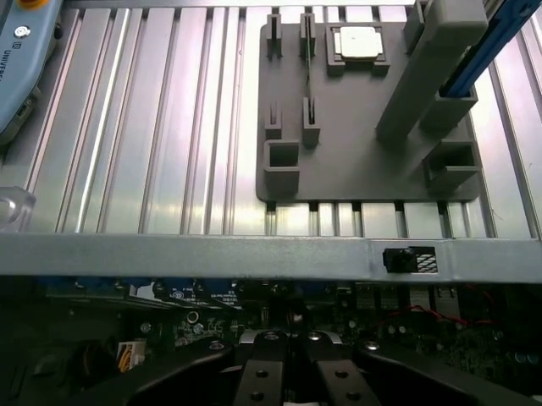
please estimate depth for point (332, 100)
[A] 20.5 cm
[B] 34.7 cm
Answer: [B]
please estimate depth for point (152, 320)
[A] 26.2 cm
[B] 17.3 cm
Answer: [A]
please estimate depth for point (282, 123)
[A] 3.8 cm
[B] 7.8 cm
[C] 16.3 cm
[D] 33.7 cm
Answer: [D]
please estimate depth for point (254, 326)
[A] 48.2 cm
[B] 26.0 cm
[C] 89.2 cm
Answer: [B]
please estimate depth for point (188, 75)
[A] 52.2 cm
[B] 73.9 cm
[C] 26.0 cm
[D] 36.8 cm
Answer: [D]
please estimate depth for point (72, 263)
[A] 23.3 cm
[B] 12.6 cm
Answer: [B]
